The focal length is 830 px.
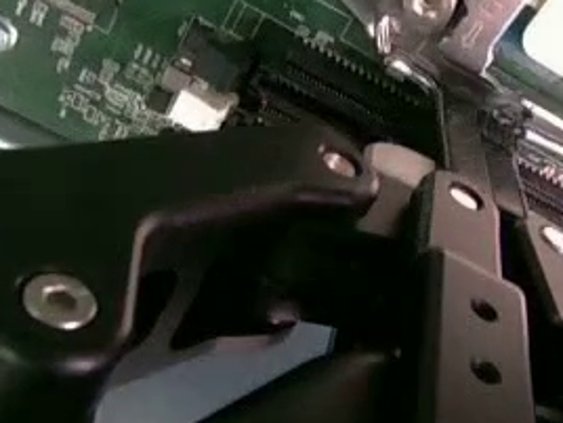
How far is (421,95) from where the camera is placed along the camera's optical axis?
15.3 centimetres

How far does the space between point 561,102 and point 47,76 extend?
0.099 metres

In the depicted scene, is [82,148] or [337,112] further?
[337,112]

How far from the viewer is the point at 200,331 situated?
104 mm

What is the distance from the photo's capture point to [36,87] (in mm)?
170

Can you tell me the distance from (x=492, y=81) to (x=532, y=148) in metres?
0.019

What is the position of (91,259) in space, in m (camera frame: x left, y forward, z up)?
(0.017, 0.079, -0.004)

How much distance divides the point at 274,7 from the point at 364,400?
8.7 centimetres

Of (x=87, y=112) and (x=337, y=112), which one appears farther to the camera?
(x=87, y=112)

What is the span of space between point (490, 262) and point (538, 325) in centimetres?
1.0

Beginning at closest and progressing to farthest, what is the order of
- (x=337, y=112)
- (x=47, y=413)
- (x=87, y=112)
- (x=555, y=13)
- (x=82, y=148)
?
(x=47, y=413)
(x=82, y=148)
(x=555, y=13)
(x=337, y=112)
(x=87, y=112)

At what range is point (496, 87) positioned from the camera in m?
0.144

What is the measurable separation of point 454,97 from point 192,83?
0.045 meters

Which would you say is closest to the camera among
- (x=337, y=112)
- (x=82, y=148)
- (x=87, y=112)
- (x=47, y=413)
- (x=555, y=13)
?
(x=47, y=413)

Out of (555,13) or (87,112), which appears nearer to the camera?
(555,13)

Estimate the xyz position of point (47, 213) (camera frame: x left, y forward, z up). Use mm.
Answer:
(22, 83, 0)

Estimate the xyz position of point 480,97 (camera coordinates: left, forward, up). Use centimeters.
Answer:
(-3.5, 14.4, 2.0)

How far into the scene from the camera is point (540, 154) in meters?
0.155

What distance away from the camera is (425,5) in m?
0.137

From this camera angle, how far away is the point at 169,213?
8.9cm

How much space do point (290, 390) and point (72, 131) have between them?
10.9 centimetres

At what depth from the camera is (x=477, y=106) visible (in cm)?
14.4

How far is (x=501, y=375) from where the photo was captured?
8.0 centimetres
